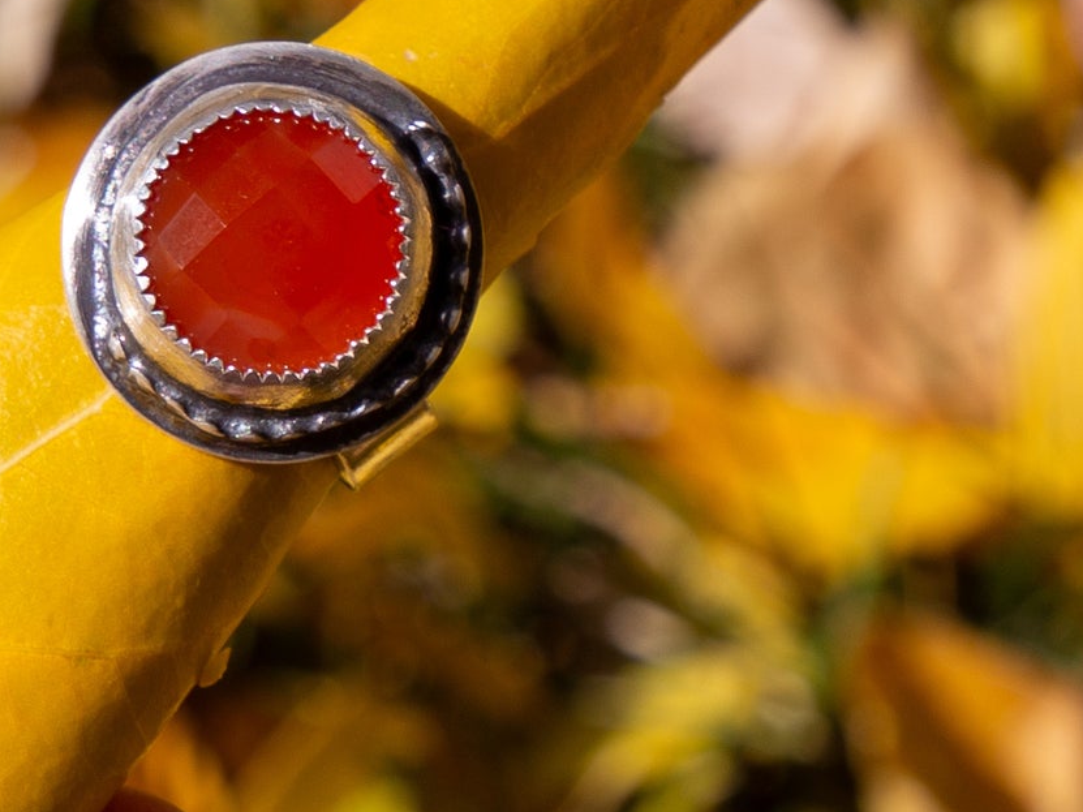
What's the minimum gripper opening that fits around the silver bezel setting?
Answer:
2.0 cm
How wide is the round red gemstone, for grasping purposes?
Answer:
1.3 cm
